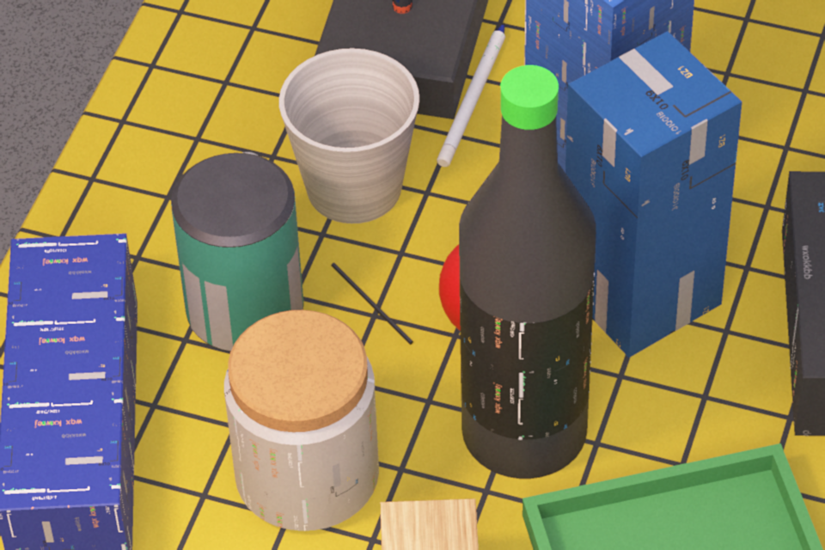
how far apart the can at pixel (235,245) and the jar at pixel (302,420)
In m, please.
About 0.14 meters, straight-line.

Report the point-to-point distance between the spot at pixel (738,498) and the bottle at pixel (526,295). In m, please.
It comes to 0.21 meters.

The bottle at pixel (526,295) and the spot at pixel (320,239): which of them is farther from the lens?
The spot at pixel (320,239) sits farther back.

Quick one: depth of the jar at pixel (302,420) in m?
Depth: 1.56 meters.

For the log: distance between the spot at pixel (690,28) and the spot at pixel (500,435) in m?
Around 0.28 meters, point to point.

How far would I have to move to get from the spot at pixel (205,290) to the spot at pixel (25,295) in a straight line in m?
I'd say 0.11 meters.

